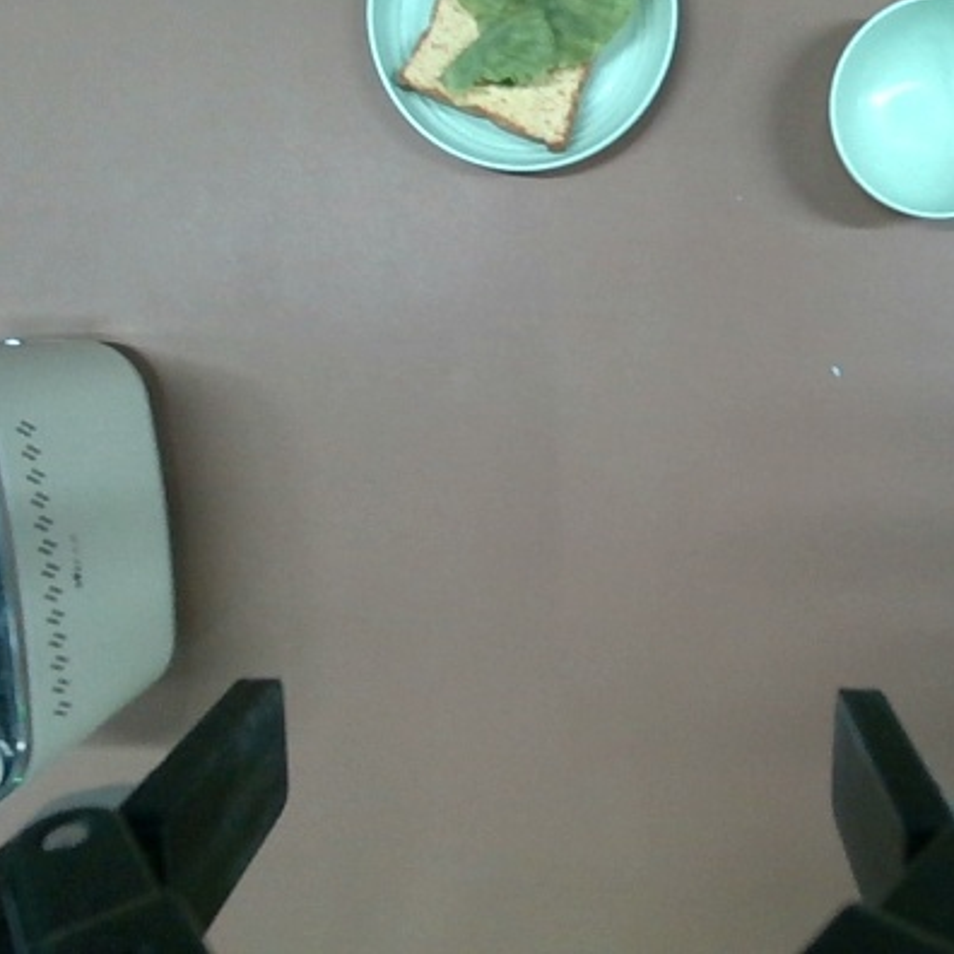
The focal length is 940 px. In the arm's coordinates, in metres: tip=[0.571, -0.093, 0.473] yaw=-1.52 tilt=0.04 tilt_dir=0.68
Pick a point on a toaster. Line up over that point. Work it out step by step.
Toaster: at (3, 502)
Going straight down, the gripper lands at: (624, 441)
Offset right in the picture ≈ -0.319 m
Offset up in the picture ≈ -0.009 m
Picture right, in the arm's axes = (cos(yaw), sin(yaw)) = (cos(-1.52), sin(-1.52)) = (0.051, -0.999)
Picture up, in the arm's axes = (-sin(yaw), cos(yaw)) = (0.999, 0.051)
Move = offset right × picture right + offset up × picture up = -0.319 × (0.051, -0.999) + (-0.009) × (0.999, 0.051) = (-0.025, 0.318) m
Target = tip + move = (0.571, -0.093) + (-0.025, 0.318) = (0.546, 0.225) m
Length of the move = √((-0.025)² + 0.318²) = 0.319 m
Already lined up (within 0.02 m)? 0.319 ≥ 0.02, so no
